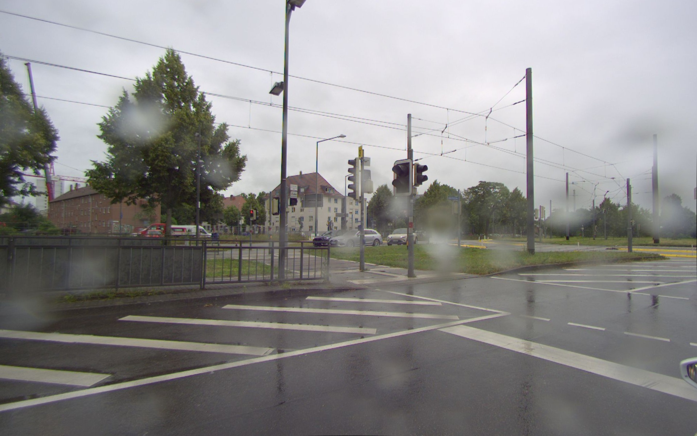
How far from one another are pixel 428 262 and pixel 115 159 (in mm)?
25508

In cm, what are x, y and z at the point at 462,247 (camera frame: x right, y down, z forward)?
(696, 164, 2239)

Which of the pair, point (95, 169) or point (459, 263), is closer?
point (459, 263)

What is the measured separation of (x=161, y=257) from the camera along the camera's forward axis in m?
6.73

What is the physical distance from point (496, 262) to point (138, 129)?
85.6 ft

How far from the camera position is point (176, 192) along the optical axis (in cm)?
2837

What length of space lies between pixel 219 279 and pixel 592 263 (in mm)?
12325

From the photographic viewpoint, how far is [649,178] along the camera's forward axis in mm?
29330

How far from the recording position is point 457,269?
11241 mm

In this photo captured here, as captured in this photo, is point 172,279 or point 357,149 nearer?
point 172,279

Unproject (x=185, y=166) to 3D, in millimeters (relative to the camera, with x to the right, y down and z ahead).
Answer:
(-12454, -3923, 26865)

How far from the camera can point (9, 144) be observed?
22.9 metres

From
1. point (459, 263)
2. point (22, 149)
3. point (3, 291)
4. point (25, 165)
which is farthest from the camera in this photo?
point (25, 165)

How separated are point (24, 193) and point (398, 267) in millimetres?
27099

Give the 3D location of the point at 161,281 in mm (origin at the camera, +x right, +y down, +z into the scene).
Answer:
(-3563, 1090, 6716)

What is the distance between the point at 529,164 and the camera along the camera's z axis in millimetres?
16847

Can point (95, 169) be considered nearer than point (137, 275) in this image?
No

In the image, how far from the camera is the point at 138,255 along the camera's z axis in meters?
6.54

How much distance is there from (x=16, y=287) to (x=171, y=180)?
75.3 ft

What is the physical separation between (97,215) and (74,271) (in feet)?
285

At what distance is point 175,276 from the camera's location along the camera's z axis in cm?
685

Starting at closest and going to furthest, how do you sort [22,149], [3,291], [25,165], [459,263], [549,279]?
[3,291] < [549,279] < [459,263] < [22,149] < [25,165]

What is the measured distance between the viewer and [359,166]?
481 inches
